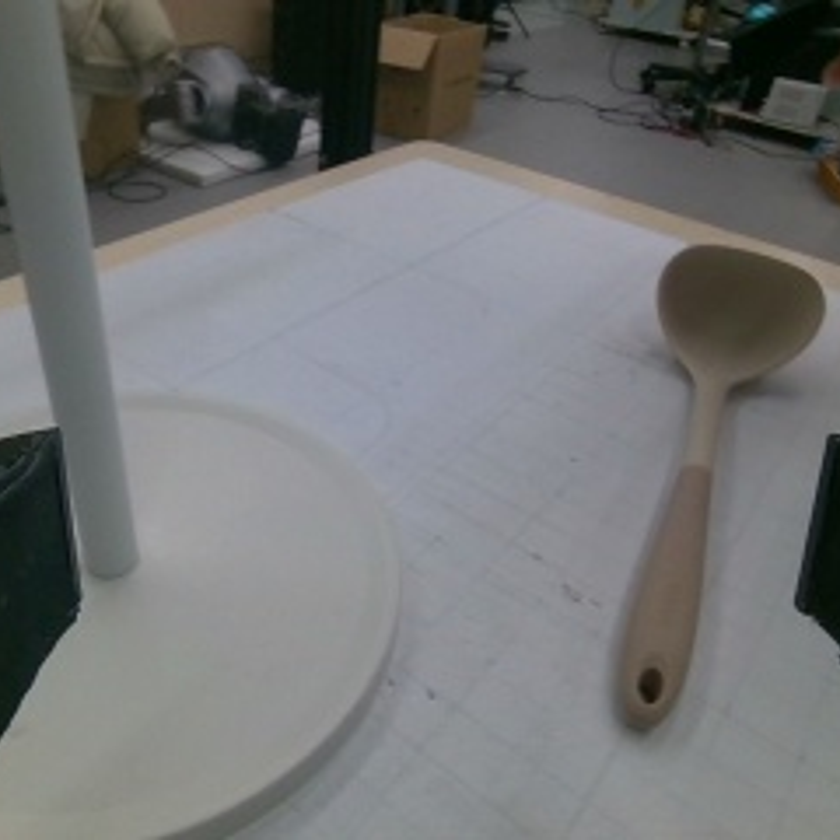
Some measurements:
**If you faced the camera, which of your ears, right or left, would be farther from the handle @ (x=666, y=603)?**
Right

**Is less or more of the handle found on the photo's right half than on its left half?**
More

